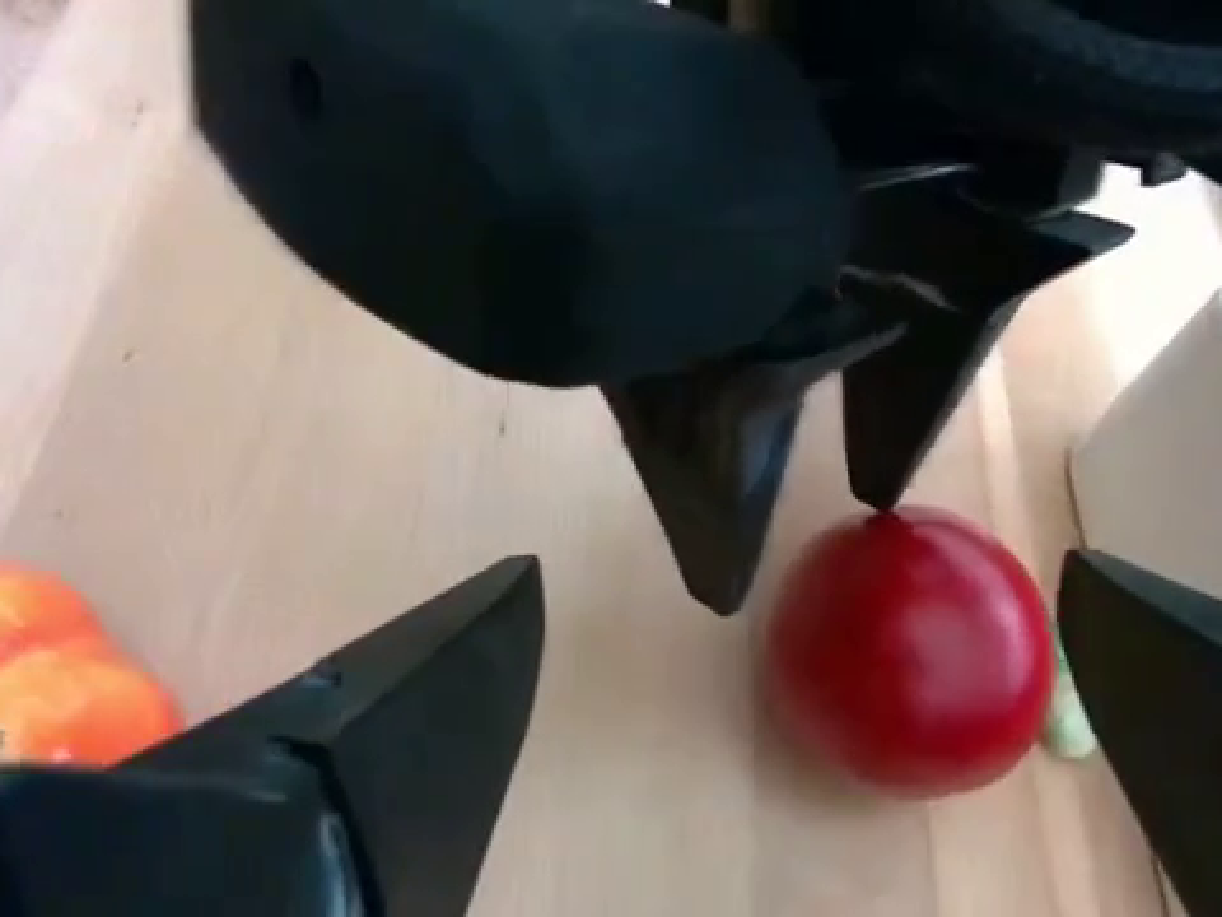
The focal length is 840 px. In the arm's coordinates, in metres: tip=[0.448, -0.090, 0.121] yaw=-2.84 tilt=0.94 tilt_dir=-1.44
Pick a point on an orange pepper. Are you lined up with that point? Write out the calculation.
Orange pepper: at (19, 671)
Where the gripper would land if lowered vertically: (646, 782)
Offset right in the picture ≈ -0.117 m
Offset up in the picture ≈ 0.001 m
Picture right, in the arm's axes = (cos(yaw), sin(yaw)) = (cos(-2.84), sin(-2.84)) = (-0.955, -0.297)
Picture up, in the arm's axes = (-sin(yaw), cos(yaw)) = (0.297, -0.955)
Move = offset right * picture right + offset up * picture up = -0.117 * (-0.955, -0.297) + 0.001 * (0.297, -0.955) = (0.112, 0.034) m
Target = tip + move = (0.448, -0.090) + (0.112, 0.034) = (0.560, -0.056) m
Distance to move = sqrt(0.112^2 + 0.034^2) = 0.117 m
Lined up (within 0.02 m)? 0.117 >= 0.02, so no
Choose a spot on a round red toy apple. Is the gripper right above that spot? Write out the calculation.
Round red toy apple: at (907, 650)
Where the gripper would land if lowered vertically: (646, 782)
Offset right in the picture ≈ 0.047 m
Offset up in the picture ≈ 0.019 m
Picture right, in the arm's axes = (cos(yaw), sin(yaw)) = (cos(-2.84), sin(-2.84)) = (-0.955, -0.297)
Picture up, in the arm's axes = (-sin(yaw), cos(yaw)) = (0.297, -0.955)
Move = offset right * picture right + offset up * picture up = 0.047 * (-0.955, -0.297) + 0.019 * (0.297, -0.955) = (-0.039, -0.032) m
Target = tip + move = (0.448, -0.090) + (-0.039, -0.032) = (0.409, -0.122) m
Distance to move = sqrt((-0.039)^2 + (-0.032)^2) = 0.050 m
Lined up (within 0.02 m)? 0.050 >= 0.02, so no
